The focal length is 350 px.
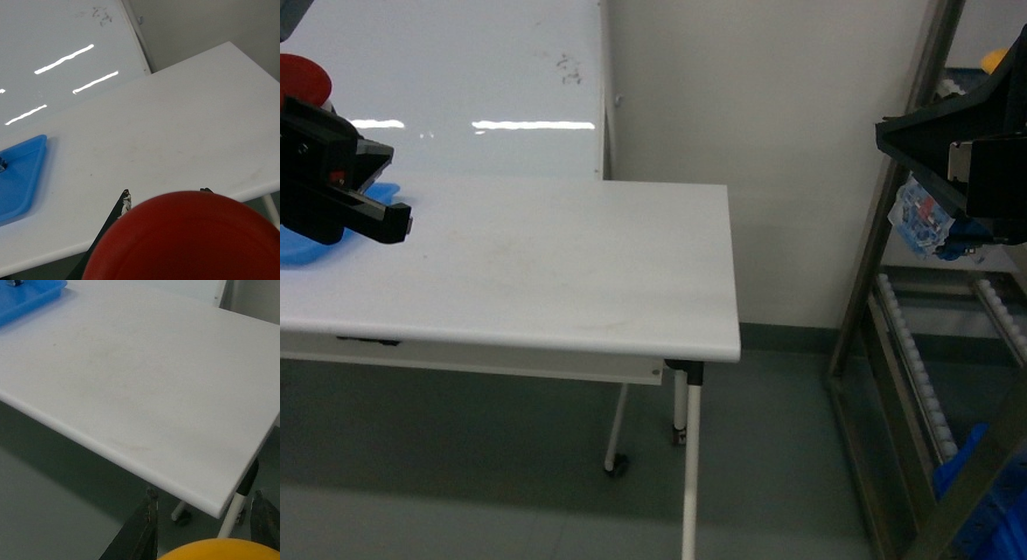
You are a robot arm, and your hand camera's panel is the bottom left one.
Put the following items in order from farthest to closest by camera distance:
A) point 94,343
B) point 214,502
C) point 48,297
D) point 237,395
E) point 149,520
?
1. point 48,297
2. point 94,343
3. point 237,395
4. point 214,502
5. point 149,520

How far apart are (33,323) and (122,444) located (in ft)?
1.377

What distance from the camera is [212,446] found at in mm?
494

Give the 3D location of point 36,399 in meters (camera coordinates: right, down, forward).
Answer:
(-0.170, -0.033, 0.588)

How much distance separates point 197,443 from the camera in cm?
50.0

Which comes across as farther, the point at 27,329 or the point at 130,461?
the point at 27,329

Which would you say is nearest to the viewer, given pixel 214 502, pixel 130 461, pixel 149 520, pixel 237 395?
pixel 149 520

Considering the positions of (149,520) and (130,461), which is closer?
(149,520)

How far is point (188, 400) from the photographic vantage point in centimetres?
57.1

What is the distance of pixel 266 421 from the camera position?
528 millimetres

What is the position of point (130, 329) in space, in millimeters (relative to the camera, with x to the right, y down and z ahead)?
(-20, -192, 745)

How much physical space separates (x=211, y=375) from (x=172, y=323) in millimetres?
195

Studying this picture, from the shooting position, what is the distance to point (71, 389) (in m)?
0.604

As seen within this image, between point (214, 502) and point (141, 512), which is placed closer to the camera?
point (141, 512)

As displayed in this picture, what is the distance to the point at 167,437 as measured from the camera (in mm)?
511

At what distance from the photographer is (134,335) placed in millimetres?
727

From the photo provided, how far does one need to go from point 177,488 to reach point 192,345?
0.349 m

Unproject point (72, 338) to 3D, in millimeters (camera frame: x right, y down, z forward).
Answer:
(-136, -165, 725)

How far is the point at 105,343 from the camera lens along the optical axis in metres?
0.708

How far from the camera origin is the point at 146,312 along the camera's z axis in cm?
79.8

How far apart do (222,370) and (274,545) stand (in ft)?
1.909

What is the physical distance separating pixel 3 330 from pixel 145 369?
0.334 metres

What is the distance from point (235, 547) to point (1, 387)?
608 mm
